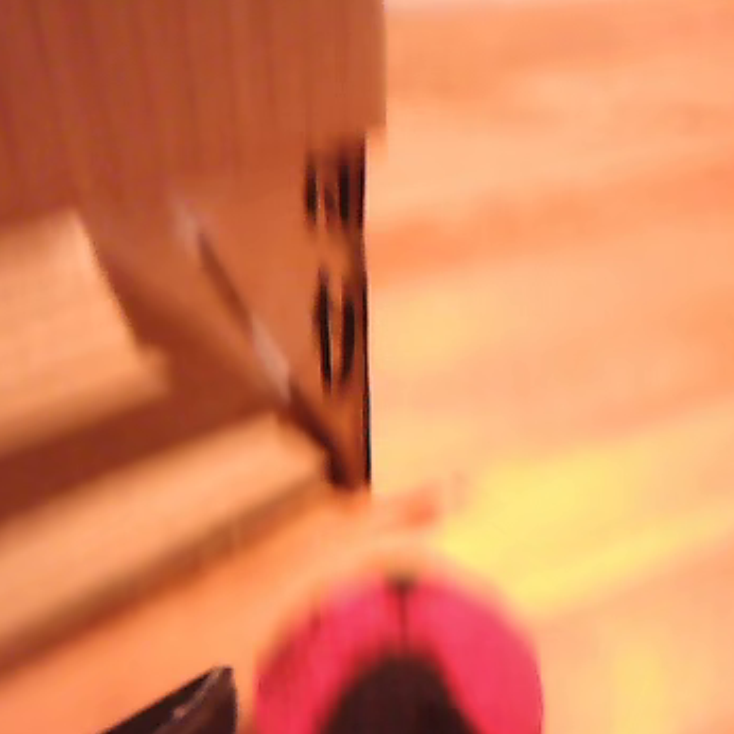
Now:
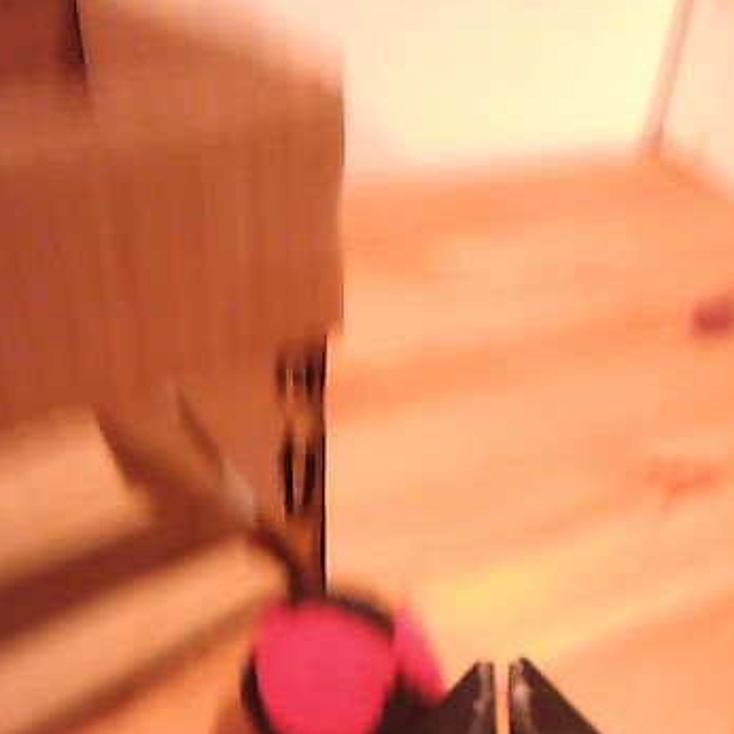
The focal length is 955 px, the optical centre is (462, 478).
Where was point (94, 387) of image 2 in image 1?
[56, 211]
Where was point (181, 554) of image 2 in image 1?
[200, 431]
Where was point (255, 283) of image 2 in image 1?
[269, 76]
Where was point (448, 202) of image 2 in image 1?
[531, 25]
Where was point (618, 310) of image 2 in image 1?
[729, 154]
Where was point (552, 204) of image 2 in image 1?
[654, 29]
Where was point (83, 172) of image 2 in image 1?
out of view
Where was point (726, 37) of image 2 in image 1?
out of view
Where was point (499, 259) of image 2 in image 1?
[589, 93]
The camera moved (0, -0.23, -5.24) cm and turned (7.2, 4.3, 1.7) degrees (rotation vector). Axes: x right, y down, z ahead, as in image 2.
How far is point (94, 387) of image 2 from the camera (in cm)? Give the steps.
Same point in image 1: (56, 211)
Lens distortion: small
With the camera's turn undone = (56, 211) rotated by (-7.2, -4.3, -1.7) degrees = (-26, 343)
Parallax in x = -26 − 94 = -120 px
Pixels from centre = -26 − 462 = -488 px
Depth = (focal length × move right − pixels from centre × move ahead) / parallax = (955 × 0 − (-488) × (-5.24)) / (-120) = (0 − 2557.12) / (-120) = -2557.12 / (-120) = 21.3 cm
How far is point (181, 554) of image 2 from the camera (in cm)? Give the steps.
Same point in image 1: (200, 431)
Lens distortion: small
With the camera's turn undone = (200, 431) rotated by (-7.2, -4.3, -1.7) degrees = (121, 561)
Parallax in x = 121 − 181 = -60 px
Pixels from centre = 121 − 462 = -341 px
Depth = (focal length × move right − pixels from centre × move ahead) / parallax = (955 × 0 − (-341) × (-5.24)) / (-60) = (0 − 1786.84) / (-60) = -1786.84 / (-60) = 29.8 cm
